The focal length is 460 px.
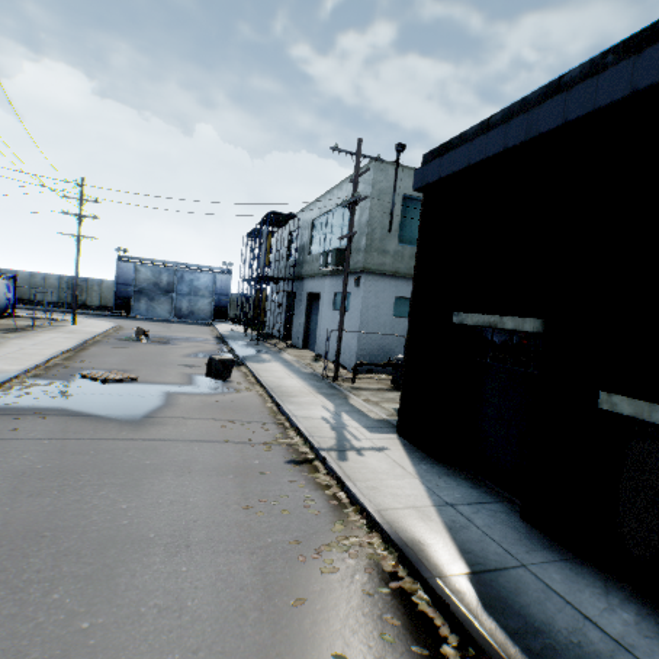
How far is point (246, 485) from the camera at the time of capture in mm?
8379

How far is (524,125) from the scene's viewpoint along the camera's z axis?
597 centimetres

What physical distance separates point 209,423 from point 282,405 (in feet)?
8.20

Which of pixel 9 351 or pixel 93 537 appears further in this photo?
pixel 9 351

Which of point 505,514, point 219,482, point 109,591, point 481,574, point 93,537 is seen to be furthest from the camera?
point 219,482

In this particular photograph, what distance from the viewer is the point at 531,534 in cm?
675

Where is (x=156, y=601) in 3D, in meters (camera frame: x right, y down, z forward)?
(-1.83, 2.92, 5.08)

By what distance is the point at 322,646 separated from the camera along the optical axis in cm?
452

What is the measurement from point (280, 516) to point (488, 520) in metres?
3.29

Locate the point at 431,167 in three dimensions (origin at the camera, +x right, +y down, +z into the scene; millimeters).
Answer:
(1885, -2919, 8351)

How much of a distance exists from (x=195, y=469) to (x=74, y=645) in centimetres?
456

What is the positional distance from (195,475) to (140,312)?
153 ft

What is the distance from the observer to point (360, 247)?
2203cm

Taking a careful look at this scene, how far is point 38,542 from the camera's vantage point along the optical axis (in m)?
6.13

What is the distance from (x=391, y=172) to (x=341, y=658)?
66.5 ft

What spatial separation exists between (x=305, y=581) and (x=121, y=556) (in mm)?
2300

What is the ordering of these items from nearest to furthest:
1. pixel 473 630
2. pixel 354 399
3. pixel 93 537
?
pixel 473 630 → pixel 93 537 → pixel 354 399

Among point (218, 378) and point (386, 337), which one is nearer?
point (218, 378)

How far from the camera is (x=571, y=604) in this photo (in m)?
5.07

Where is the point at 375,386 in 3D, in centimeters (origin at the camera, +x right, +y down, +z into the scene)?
(197, 241, 1913)

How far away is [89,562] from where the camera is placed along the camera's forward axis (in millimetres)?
5744

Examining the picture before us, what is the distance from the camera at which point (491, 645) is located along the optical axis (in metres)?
4.36

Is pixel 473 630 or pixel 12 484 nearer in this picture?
pixel 473 630
